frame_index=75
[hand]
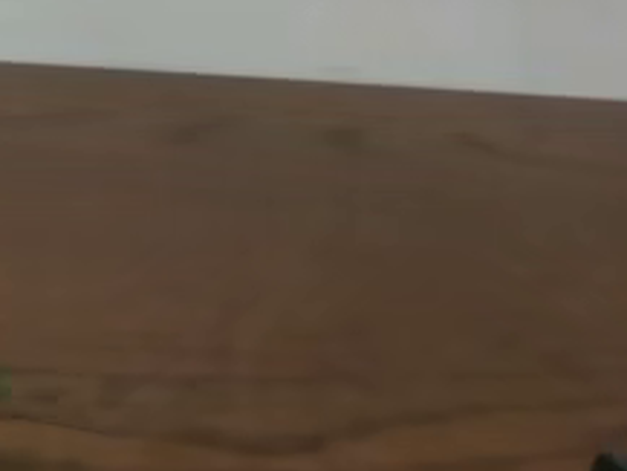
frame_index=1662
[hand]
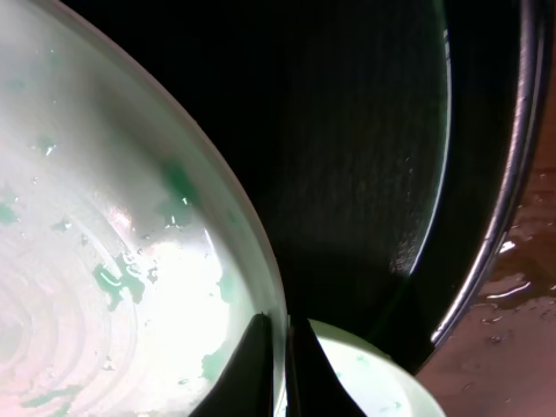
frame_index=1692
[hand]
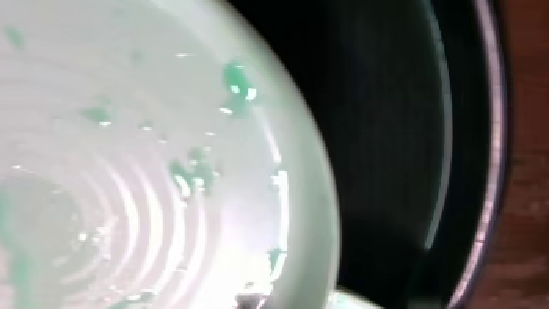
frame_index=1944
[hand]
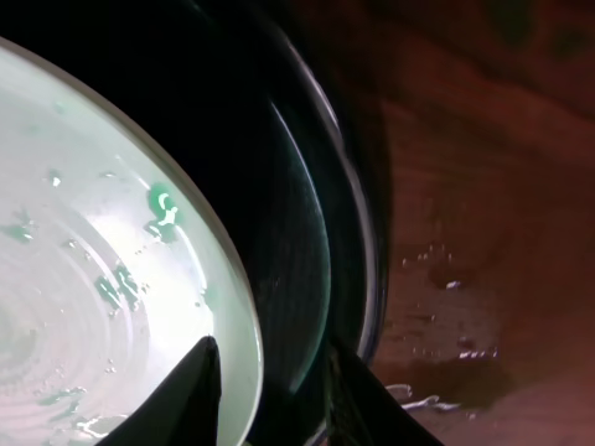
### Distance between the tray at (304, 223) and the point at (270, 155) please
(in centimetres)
3.1 cm or so.

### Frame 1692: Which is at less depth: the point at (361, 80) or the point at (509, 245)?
It's the point at (361, 80).

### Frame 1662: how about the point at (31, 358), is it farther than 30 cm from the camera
no

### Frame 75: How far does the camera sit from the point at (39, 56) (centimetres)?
That's 58.3 cm.

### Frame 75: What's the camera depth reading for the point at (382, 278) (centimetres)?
Roughly 44.2 cm.

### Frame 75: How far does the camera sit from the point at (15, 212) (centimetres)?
Roughly 44.2 cm.

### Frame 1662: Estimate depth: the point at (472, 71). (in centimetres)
Estimated at 10.8 cm.

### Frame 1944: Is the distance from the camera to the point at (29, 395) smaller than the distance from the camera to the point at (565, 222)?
yes

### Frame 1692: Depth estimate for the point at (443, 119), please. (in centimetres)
The depth is 18.9 cm.

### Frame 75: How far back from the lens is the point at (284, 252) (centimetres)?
I'd estimate 44.6 cm.

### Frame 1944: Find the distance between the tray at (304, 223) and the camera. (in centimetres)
I'd say 14.9 cm.

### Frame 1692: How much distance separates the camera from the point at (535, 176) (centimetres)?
21.1 cm or so.

